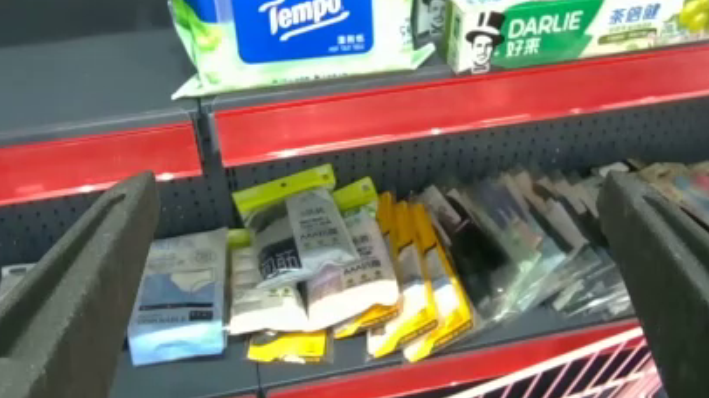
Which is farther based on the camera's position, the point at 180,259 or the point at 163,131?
the point at 180,259

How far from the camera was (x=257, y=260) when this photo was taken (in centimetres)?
78.1

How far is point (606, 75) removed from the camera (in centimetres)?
46.0

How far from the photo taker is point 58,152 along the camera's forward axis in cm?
39.4

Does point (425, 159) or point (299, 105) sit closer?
point (299, 105)

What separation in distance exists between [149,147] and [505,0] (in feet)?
0.90

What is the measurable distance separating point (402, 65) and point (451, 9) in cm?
5.4

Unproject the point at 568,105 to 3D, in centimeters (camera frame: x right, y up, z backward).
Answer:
(16.6, 7.3, -46.2)

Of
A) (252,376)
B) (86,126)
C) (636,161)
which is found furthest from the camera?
(636,161)

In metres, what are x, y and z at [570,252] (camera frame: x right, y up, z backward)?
(0.294, -0.074, -0.806)

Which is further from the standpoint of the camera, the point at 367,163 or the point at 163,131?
the point at 367,163

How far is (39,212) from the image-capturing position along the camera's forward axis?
0.81 metres

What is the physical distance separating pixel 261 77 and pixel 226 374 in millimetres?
450

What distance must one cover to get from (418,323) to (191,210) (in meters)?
0.38

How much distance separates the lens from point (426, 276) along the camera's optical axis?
77.4 centimetres

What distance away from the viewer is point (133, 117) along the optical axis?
1.330 feet

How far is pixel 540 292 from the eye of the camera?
78.0 cm

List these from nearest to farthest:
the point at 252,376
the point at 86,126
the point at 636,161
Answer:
the point at 86,126
the point at 252,376
the point at 636,161

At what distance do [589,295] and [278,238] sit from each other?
1.389 ft

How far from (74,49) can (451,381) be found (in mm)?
576

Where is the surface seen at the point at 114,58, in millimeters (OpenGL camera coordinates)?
(-200, 116, -471)

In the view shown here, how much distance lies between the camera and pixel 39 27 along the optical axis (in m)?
0.52

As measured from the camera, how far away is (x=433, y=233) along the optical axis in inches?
32.31
